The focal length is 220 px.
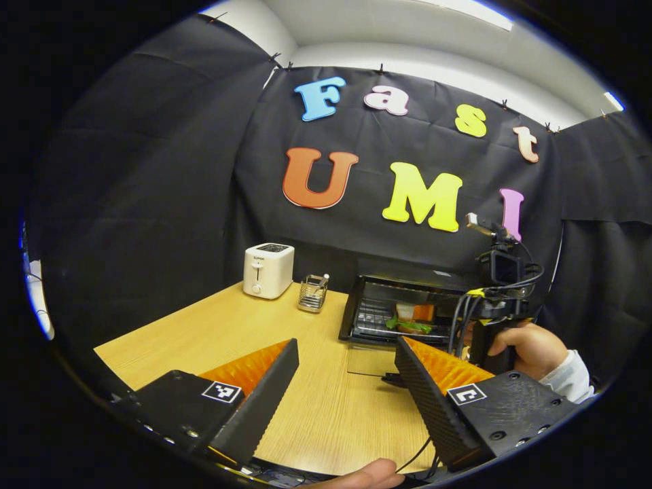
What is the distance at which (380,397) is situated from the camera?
26.4cm

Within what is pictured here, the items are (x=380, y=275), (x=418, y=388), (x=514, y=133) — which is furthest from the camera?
(x=514, y=133)

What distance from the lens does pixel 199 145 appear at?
0.650 metres

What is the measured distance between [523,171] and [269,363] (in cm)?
124.2

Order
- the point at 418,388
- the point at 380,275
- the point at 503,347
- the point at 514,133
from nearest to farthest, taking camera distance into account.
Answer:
the point at 418,388 → the point at 503,347 → the point at 380,275 → the point at 514,133

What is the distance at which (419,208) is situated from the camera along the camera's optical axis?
80.5cm

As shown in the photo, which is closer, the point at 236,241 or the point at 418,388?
the point at 418,388

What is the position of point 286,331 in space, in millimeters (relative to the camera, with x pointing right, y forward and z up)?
(-95, 459, -224)

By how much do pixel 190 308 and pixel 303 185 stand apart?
0.668 m

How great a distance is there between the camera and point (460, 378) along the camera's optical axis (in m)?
0.072

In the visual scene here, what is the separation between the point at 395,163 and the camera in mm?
814

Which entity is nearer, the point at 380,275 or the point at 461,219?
the point at 380,275

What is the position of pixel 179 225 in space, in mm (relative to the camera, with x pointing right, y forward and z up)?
(-559, 684, 83)

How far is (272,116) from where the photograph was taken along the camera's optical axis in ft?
2.777

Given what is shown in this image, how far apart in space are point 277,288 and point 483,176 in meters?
0.982

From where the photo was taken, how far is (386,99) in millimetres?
796

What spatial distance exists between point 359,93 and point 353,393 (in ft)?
4.085

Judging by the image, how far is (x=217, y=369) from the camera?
0.295 ft

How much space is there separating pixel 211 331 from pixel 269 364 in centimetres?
38.8

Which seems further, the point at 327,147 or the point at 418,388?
the point at 327,147

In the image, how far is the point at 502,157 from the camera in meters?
0.691

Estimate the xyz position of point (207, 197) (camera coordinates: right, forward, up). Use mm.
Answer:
(-482, 764, 215)

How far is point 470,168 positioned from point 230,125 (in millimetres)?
1077
